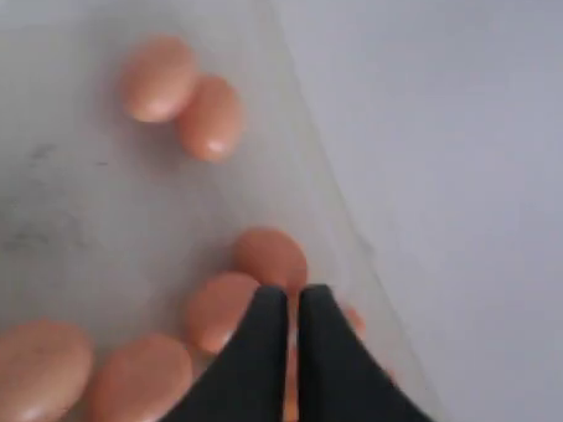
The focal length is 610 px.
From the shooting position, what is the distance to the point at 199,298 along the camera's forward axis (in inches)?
13.52

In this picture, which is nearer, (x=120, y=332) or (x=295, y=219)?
(x=120, y=332)

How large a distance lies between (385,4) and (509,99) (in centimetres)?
12.6

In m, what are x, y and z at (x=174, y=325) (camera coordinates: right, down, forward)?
(-0.062, 0.066, 0.362)

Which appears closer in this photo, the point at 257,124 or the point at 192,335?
the point at 192,335

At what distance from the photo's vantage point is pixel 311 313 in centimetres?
10.3

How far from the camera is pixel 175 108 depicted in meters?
0.372

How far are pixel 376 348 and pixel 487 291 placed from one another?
0.105m

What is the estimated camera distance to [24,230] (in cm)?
31.1

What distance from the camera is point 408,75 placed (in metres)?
0.493

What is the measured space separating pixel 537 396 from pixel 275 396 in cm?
50.8

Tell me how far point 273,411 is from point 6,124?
28.9cm

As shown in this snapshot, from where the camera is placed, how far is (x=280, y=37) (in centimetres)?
54.8

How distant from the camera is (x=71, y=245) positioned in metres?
0.328

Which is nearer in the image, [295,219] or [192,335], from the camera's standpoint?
[192,335]

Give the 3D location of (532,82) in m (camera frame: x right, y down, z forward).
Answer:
(0.187, -0.095, 0.444)

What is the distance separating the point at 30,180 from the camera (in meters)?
0.322

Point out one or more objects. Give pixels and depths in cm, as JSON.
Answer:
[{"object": "brown eggs", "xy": [139, 385], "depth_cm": 28.4}]
